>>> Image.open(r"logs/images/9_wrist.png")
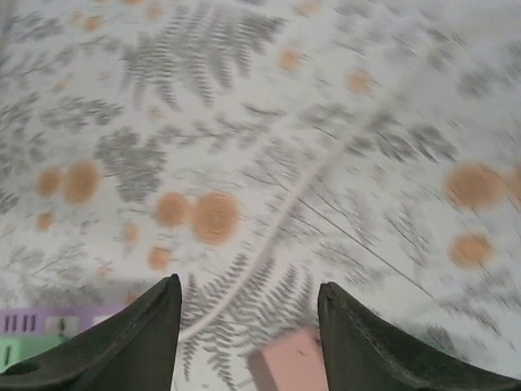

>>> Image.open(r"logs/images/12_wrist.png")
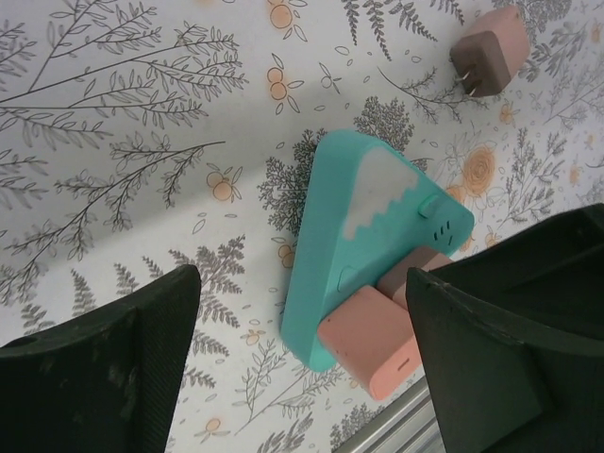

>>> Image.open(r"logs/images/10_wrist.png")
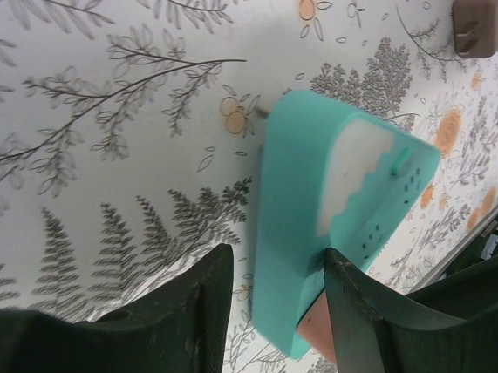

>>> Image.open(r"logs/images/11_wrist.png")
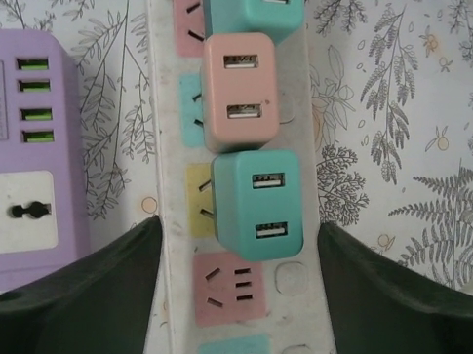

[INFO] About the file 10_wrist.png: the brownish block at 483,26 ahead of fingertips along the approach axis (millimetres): 158
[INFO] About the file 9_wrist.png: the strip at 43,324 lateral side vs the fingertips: left
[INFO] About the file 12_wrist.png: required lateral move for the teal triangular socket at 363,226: right
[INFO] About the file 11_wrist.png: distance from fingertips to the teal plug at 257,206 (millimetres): 17
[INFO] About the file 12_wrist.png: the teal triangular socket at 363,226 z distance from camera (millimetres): 189
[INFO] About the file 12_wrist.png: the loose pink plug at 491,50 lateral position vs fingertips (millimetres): 122 right
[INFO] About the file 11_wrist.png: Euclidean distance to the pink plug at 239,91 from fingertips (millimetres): 52
